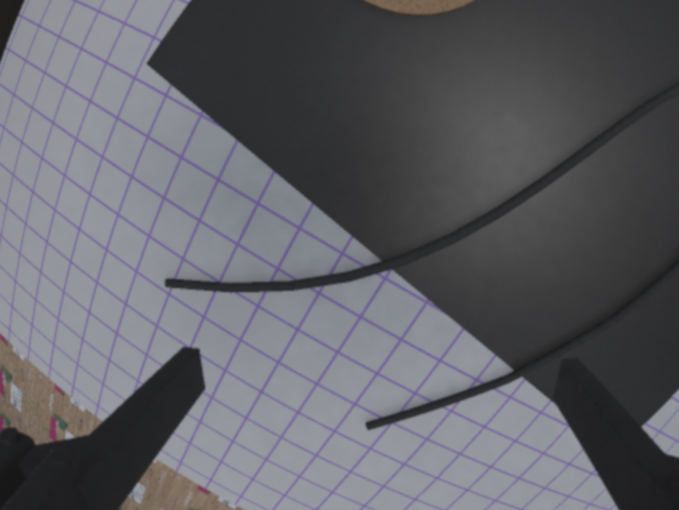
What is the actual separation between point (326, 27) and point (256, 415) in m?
0.225

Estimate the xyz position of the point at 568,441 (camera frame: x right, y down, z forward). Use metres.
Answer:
(0.145, 0.122, 0.227)

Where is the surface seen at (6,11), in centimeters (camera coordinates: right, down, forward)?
(-37.4, -25.9, 31.0)

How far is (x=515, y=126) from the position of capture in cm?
18.6

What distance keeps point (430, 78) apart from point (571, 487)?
28.2 cm

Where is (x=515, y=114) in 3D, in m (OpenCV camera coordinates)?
(0.085, -0.068, 0.185)

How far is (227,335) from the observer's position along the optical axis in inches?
9.34

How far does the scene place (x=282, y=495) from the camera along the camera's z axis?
10.53 inches

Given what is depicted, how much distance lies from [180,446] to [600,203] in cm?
30.8

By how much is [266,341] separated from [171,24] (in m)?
0.184

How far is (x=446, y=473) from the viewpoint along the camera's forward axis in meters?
0.244

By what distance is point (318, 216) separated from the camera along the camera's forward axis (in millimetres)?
212

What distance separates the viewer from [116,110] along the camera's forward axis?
0.696ft

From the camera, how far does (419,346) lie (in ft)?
0.730

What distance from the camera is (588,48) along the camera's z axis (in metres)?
0.169

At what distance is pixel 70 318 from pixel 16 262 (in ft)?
0.208

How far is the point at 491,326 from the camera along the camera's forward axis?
0.214 metres
